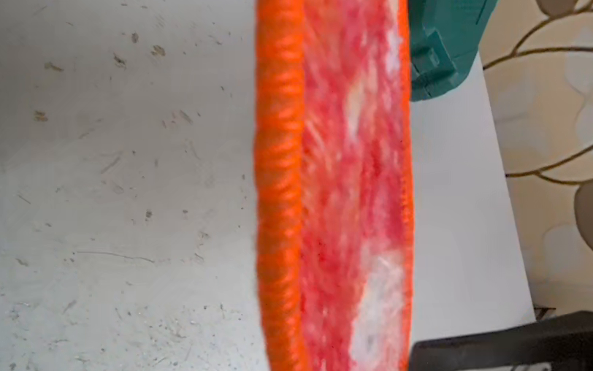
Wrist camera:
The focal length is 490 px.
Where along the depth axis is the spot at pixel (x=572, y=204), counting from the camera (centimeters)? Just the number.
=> 62.2
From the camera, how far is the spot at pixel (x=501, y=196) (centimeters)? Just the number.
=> 57.4
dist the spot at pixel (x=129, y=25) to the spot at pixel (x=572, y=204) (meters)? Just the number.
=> 0.571
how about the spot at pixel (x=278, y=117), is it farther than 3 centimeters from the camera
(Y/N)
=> Y.
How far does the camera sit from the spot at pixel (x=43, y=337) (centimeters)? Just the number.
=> 22.2
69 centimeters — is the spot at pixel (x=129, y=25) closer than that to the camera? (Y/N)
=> Y.
